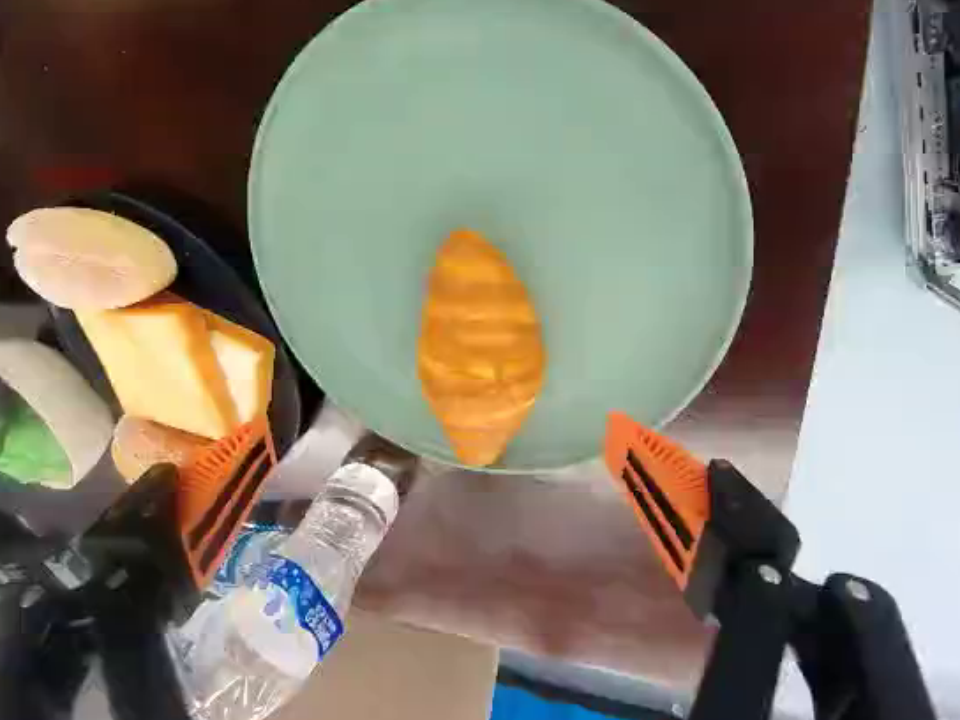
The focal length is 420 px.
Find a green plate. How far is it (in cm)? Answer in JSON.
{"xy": [616, 165], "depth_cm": 17.6}
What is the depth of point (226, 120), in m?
0.238
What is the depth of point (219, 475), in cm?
13.7
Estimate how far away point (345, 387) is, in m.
0.284
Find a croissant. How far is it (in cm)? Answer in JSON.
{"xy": [479, 350], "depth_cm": 20.2}
